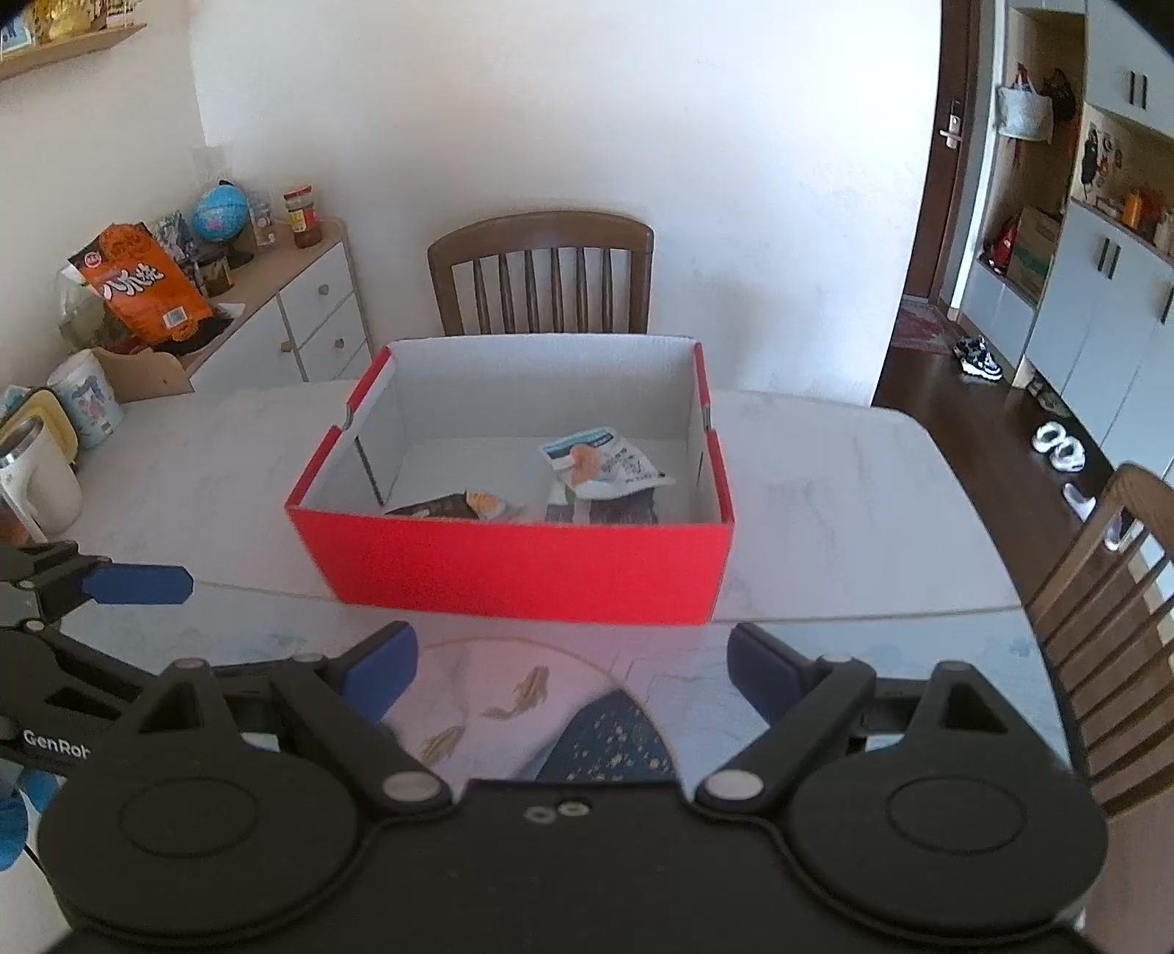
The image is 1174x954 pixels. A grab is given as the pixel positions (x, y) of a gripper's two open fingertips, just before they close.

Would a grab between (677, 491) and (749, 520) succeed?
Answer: Yes

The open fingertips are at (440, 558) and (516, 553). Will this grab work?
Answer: No

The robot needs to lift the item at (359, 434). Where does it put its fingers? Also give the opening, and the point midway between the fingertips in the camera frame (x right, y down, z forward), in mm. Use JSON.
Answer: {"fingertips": [[668, 445], [736, 444]], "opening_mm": 51, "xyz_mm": [92, -41, 389]}

